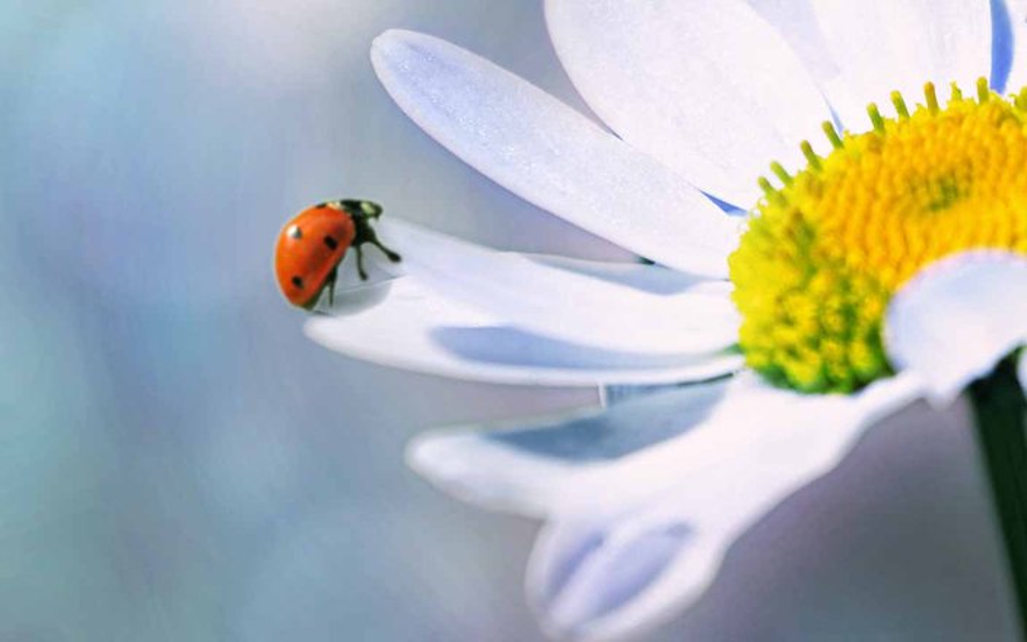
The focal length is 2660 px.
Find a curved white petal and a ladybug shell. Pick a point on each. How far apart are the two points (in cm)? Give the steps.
Curved white petal: at (485, 342), depth ≈ 13.0 cm
Ladybug shell: at (311, 251), depth ≈ 14.5 cm
Difference across the image ≈ 1.1 cm
Depth difference = 14.5 - 13.0 = 1.5 cm
Distance = sqrt(difference across the image^2 + depth difference^2) = sqrt(1.1^2 + 1.5^2) = 1.9 cm
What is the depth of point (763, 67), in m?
0.16
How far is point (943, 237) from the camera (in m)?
0.13
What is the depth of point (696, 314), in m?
0.14
